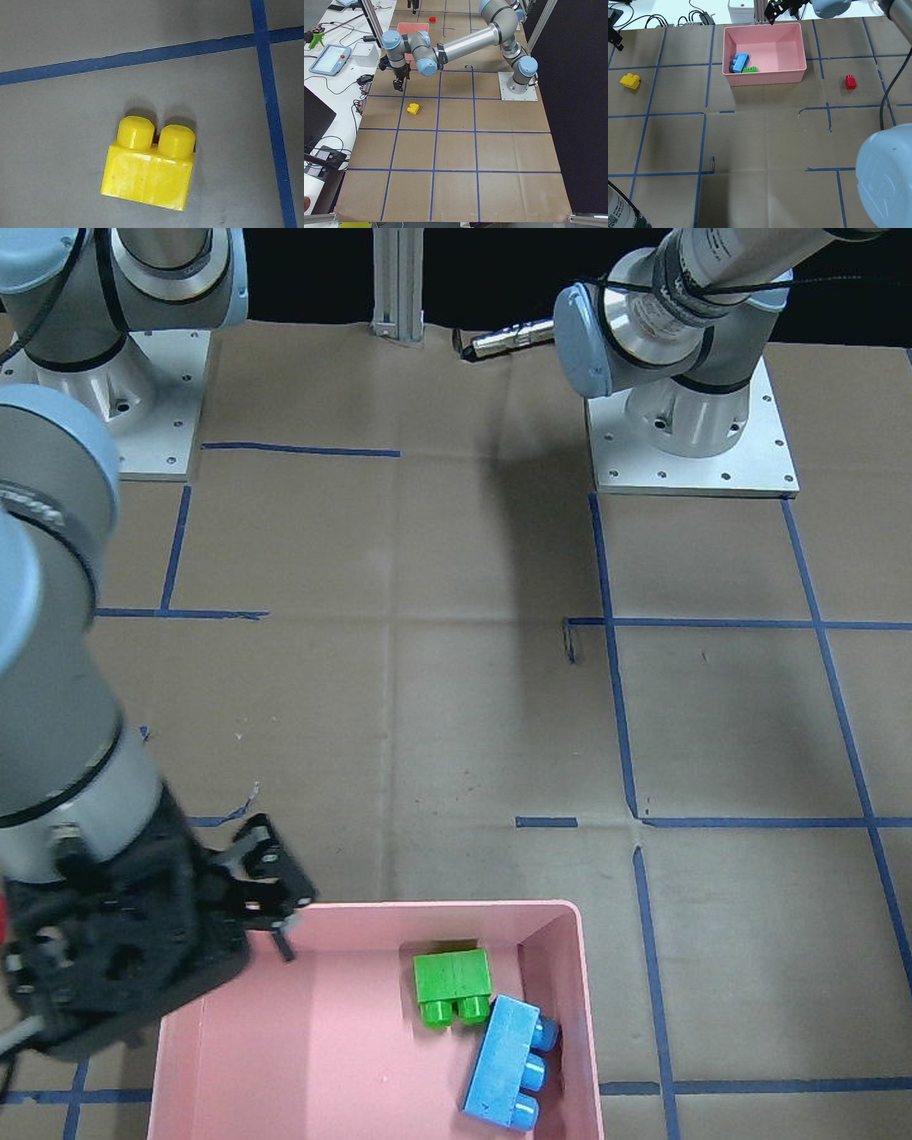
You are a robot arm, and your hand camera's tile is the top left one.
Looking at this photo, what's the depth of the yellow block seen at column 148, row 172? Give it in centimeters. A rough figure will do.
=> 34 cm, roughly.
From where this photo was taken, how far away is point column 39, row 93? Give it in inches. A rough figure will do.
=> Estimated at 14 in.
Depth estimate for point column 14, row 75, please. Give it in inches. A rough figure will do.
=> Maybe 14 in.
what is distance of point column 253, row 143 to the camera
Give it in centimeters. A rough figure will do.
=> About 35 cm.
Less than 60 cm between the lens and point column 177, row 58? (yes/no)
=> Yes
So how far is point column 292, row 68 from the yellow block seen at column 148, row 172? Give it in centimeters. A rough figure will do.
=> About 13 cm.
